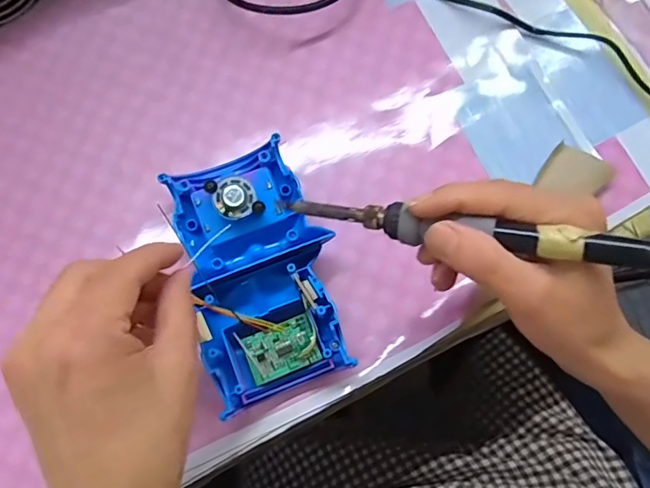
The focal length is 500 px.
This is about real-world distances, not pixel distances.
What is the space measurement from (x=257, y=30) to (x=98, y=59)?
0.123 metres

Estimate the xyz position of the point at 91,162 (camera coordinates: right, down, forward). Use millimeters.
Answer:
(-169, -59, 361)

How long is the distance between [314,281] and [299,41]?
195mm

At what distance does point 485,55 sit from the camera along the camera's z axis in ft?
1.235

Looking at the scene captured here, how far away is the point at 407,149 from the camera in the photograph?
35.9 cm

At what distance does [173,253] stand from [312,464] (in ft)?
1.075

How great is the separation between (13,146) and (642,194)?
0.453 m

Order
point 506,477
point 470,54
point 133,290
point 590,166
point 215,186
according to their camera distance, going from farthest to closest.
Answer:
point 506,477, point 470,54, point 590,166, point 215,186, point 133,290

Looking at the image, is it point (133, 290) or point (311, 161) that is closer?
point (133, 290)

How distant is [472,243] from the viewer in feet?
0.752

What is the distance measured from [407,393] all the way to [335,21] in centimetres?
41.0

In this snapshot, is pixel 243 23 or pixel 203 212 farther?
pixel 243 23

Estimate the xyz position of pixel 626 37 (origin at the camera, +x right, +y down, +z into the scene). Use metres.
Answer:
(0.228, -0.157, 0.379)

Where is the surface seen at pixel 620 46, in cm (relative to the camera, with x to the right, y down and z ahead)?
(22.3, -14.9, 37.6)

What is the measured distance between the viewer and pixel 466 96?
0.370 meters

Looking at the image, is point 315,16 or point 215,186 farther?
point 315,16

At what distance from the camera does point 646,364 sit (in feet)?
0.830

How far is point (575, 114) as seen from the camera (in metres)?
0.365

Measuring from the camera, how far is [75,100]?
14.64 inches

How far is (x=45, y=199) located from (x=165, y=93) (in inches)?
4.56

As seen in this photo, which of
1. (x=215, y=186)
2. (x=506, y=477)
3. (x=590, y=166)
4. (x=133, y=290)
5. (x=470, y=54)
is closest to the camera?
(x=133, y=290)

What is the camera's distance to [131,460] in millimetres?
191

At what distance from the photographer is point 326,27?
15.12 inches
